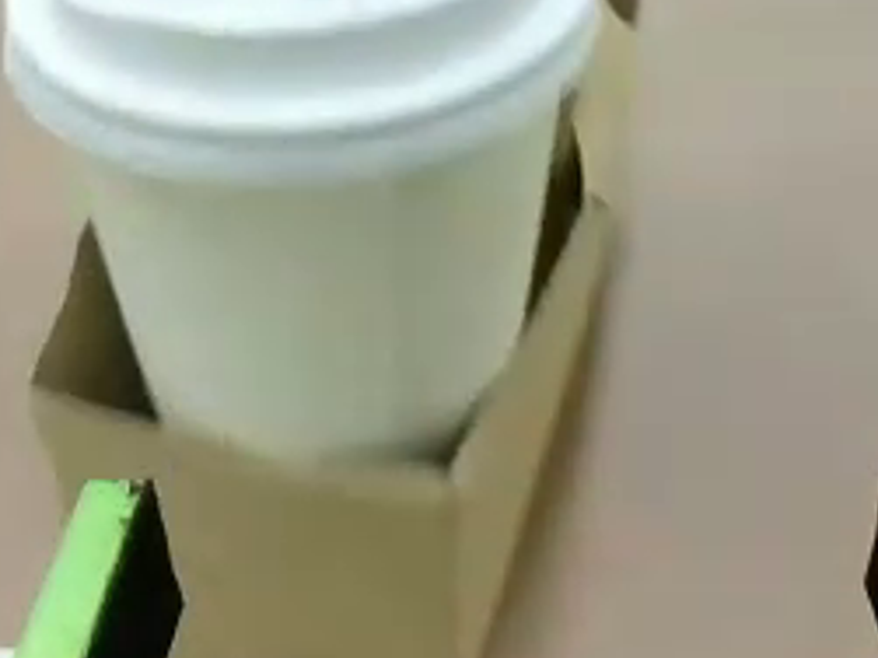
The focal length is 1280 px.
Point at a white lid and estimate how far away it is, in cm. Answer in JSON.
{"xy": [302, 1], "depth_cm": 16.4}
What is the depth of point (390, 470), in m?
0.22
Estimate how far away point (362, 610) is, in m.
0.24
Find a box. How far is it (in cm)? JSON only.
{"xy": [351, 582], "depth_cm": 23.3}
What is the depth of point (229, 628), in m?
0.26
